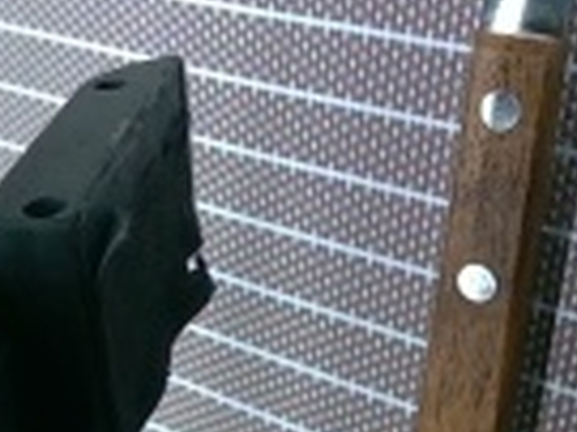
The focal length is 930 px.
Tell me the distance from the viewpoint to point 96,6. approx. 18.4 cm
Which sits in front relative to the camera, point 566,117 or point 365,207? point 566,117
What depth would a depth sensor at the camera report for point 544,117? approx. 13.3 cm
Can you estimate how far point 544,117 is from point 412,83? approx. 2.5 cm
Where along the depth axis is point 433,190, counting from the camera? approx. 15.2 cm
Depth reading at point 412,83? approx. 15.0 cm
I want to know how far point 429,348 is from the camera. approx. 15.1 cm
